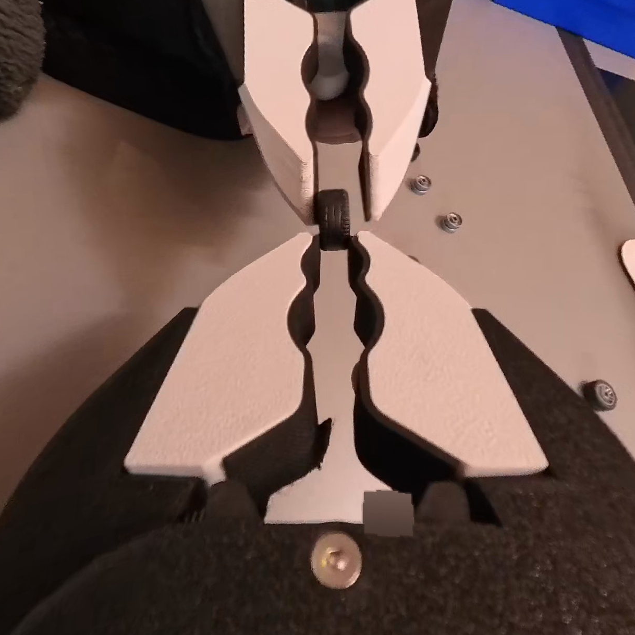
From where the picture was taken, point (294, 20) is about 5.7 inches away.
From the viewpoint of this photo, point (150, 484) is 2.6 inches away.
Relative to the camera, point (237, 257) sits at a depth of 10.5 inches.
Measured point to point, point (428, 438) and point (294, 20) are 6.1 inches apart.
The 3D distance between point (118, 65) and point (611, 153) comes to 19.6 inches.
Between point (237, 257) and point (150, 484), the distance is 8.4 inches.
